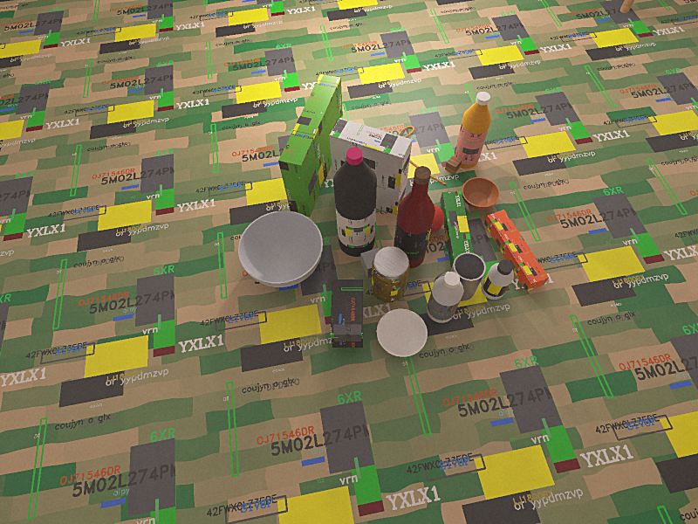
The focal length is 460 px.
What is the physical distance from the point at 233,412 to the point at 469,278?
0.593 metres

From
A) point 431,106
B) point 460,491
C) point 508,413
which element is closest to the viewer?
point 460,491

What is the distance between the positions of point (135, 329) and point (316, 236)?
0.455 metres

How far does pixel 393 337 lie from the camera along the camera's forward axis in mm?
1002

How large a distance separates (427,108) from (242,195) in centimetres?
59.0

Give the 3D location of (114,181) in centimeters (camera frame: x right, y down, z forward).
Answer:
(-63.0, -21.7, 124.0)

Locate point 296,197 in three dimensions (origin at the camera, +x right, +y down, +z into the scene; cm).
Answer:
(-12.7, -15.4, 110.9)

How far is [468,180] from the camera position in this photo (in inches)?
45.84

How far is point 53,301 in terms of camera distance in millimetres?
1071

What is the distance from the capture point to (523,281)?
1048 millimetres

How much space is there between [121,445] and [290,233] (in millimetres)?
568

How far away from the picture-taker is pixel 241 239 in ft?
3.417

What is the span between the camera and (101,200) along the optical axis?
121.0cm

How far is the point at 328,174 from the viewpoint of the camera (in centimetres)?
123.2

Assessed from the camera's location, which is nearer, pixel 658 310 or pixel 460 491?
pixel 460 491

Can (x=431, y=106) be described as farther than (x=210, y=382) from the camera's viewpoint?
Yes

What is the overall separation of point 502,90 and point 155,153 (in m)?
1.020

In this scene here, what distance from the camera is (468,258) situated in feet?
3.281

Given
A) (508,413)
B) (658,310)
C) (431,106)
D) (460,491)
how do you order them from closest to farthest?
(460,491), (508,413), (658,310), (431,106)

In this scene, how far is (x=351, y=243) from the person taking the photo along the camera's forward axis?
105.5 cm

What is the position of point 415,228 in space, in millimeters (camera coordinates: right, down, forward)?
(136, -68, 936)

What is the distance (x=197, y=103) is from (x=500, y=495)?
1276mm

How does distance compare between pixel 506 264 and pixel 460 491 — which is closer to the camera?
pixel 460 491
